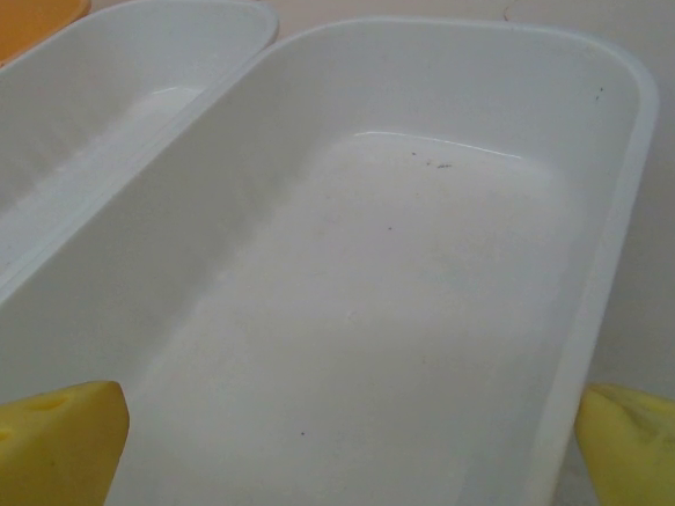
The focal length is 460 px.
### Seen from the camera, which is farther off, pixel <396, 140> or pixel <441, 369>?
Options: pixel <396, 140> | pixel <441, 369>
pixel <396, 140>

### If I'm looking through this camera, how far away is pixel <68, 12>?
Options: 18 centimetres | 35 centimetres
35 centimetres

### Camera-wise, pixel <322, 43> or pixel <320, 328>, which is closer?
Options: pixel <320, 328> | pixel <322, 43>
pixel <320, 328>

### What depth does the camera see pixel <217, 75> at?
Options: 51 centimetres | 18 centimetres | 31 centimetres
31 centimetres

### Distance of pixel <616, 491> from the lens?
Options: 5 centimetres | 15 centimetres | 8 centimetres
8 centimetres

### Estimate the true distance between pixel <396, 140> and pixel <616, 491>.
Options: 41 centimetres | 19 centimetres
19 centimetres

